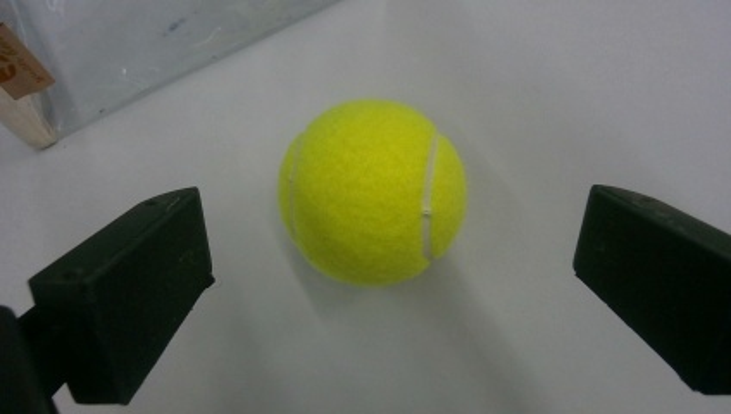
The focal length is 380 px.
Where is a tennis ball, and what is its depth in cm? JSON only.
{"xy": [374, 185], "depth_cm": 10.8}
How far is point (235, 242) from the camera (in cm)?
17.0
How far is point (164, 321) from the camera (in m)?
0.071
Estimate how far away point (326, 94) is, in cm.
19.4
